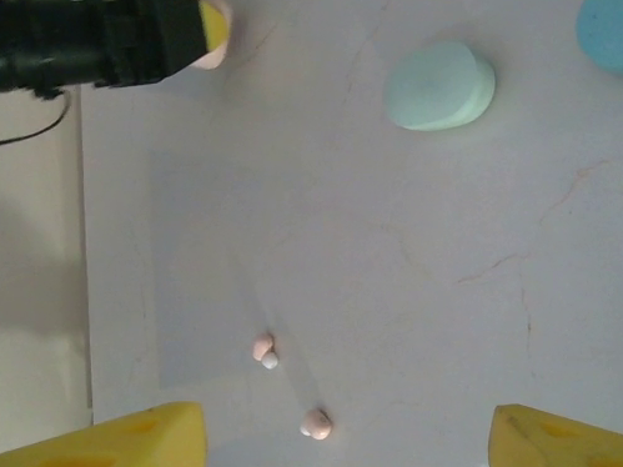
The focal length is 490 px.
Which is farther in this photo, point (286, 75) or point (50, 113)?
point (50, 113)

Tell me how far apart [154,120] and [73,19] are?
9.20 inches

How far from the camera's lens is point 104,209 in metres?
0.69

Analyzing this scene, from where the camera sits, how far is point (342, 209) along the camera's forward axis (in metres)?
0.33

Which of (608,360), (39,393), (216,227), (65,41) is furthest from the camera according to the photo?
(39,393)

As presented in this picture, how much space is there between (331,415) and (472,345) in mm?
128

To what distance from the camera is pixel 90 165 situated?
72.7cm

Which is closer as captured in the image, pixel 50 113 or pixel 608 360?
pixel 608 360

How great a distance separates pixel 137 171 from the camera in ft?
1.95

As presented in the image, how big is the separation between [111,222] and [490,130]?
0.54m

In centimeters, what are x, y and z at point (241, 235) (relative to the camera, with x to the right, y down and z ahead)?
(-5.9, 0.2, 42.4)

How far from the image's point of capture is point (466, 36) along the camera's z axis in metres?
0.26

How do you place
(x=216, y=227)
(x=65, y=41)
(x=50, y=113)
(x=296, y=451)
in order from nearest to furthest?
(x=65, y=41), (x=296, y=451), (x=216, y=227), (x=50, y=113)

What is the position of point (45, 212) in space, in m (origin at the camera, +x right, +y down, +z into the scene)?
(-0.400, -0.031, 0.762)

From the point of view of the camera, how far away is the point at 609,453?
67 mm

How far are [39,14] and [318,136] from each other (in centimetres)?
19.1

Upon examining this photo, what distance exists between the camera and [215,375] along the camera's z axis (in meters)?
0.45

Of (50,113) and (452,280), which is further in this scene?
(50,113)

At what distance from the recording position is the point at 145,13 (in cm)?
33.9

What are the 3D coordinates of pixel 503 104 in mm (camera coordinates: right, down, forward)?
(97, -65, 244)

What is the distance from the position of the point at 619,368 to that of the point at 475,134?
132mm

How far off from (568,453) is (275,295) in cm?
32.7

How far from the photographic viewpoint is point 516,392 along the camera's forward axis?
234 mm
